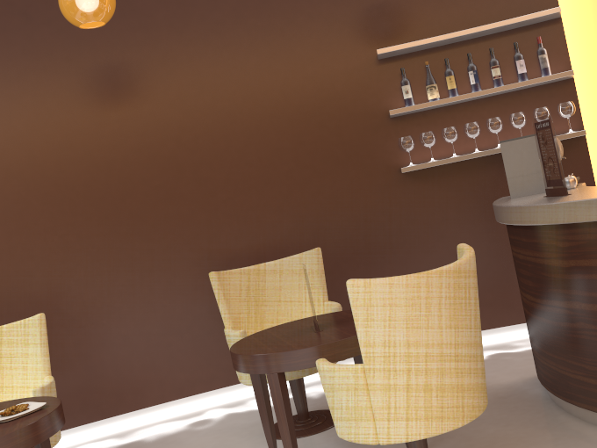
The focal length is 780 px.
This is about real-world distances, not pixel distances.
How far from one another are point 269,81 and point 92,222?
1.64 metres

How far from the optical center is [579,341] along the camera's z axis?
3627mm

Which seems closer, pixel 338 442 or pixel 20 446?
pixel 20 446

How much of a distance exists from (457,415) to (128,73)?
3.70 meters

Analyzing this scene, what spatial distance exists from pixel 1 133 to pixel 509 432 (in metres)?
3.88

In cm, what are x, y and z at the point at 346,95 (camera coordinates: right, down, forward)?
(36, -96, 578)

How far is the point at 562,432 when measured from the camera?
3.72 metres

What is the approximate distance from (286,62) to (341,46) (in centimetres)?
43

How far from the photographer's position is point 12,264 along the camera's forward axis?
18.1 feet

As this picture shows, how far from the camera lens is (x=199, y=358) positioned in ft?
18.9

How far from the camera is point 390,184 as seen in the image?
5800mm

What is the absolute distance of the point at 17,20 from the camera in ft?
18.2

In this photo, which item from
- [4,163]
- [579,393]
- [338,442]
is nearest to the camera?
[579,393]

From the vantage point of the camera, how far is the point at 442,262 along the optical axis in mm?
5791

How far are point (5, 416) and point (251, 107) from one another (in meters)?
3.00

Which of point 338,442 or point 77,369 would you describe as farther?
point 77,369

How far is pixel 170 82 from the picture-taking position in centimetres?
573

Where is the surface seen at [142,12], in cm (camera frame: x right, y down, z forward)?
(-113, -154, 569)

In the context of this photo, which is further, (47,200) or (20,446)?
(47,200)

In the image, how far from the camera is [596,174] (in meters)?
6.20

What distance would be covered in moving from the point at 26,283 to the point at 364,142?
2.59m

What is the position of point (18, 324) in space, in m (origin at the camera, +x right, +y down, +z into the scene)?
(-1.57, 0.56, 4.53)

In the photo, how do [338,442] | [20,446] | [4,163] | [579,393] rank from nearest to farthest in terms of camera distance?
[20,446]
[579,393]
[338,442]
[4,163]
